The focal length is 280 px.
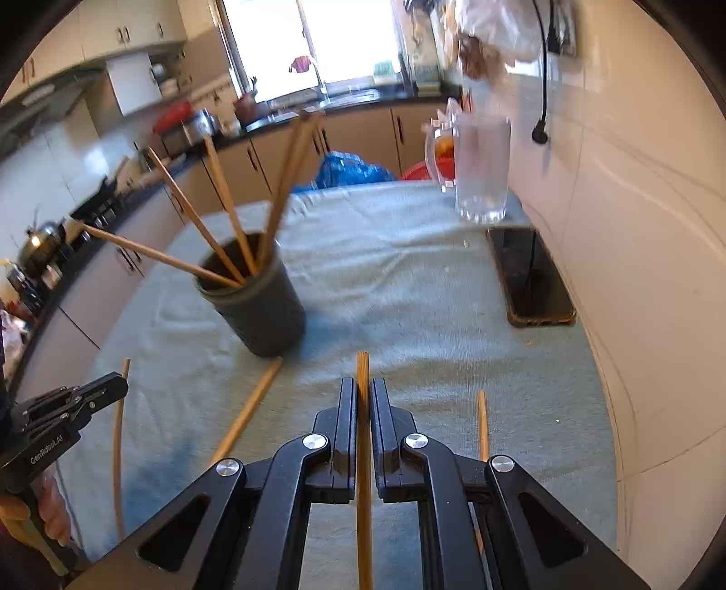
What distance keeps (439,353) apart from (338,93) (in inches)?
70.82

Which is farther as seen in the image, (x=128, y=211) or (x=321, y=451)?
(x=128, y=211)

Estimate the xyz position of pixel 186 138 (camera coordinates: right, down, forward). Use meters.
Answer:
(-0.961, -0.983, 1.108)

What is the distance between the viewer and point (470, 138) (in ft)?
0.912

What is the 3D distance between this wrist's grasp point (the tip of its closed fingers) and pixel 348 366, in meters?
0.122

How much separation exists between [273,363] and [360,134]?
49.76 inches

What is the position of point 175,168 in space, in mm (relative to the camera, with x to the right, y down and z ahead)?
(-958, -764, 1084)

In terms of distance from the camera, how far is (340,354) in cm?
26.1

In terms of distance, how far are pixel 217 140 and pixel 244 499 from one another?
70.44 inches

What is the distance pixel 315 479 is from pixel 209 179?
176.6cm

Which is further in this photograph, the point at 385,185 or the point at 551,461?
the point at 385,185

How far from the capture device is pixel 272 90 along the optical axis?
1.402 metres

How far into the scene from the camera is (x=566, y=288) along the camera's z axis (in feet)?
0.797

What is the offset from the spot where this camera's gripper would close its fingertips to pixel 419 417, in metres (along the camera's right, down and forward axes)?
(0.048, 0.046, 0.078)

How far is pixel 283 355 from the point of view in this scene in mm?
271

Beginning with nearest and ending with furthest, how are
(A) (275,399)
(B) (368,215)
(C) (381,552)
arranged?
(C) (381,552)
(A) (275,399)
(B) (368,215)

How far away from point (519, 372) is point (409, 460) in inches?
7.38

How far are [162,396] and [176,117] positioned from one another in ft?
6.514

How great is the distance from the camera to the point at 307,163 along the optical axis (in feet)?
4.205

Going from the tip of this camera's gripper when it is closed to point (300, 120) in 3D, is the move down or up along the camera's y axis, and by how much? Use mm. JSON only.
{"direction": "up", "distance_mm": 160}

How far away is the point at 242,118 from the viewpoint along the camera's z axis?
1.314m

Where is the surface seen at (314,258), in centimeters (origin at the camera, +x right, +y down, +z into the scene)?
(-5.8, -7.3, 36.5)

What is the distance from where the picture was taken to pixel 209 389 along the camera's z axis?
258mm

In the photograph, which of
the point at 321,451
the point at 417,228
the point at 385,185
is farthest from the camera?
the point at 385,185

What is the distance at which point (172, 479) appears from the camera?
0.631 feet

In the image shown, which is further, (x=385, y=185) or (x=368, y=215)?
(x=385, y=185)

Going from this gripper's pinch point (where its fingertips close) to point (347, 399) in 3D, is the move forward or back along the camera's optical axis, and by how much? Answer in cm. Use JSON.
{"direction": "back", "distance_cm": 2.8}
